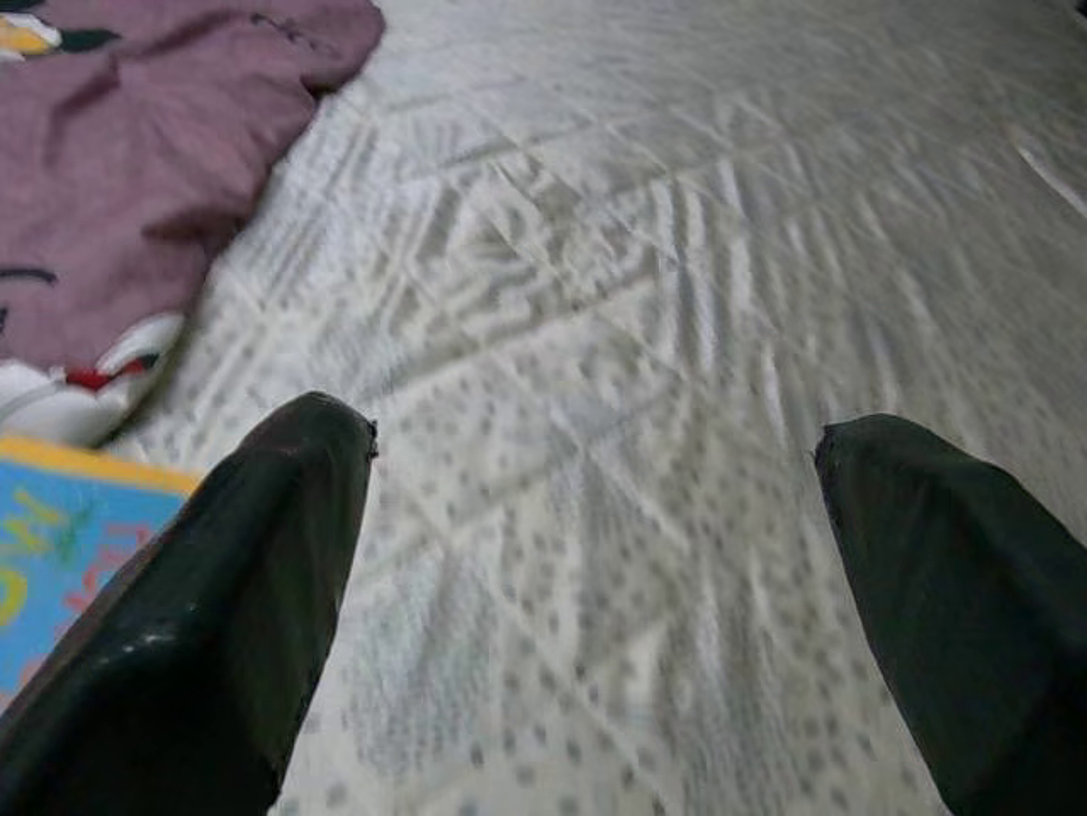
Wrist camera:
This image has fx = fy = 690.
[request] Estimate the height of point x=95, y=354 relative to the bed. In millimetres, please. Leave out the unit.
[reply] 27
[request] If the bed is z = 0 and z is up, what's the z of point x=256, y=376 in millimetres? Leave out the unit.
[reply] 0
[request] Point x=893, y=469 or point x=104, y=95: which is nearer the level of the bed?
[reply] point x=104, y=95
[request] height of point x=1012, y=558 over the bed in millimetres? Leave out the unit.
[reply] 273
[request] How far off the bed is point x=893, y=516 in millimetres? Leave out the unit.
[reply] 258
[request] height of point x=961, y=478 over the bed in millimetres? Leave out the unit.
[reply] 269
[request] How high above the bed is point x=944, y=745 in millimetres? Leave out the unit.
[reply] 251
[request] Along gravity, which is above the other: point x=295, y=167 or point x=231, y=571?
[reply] point x=231, y=571
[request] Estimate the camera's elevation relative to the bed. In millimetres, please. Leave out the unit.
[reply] 323
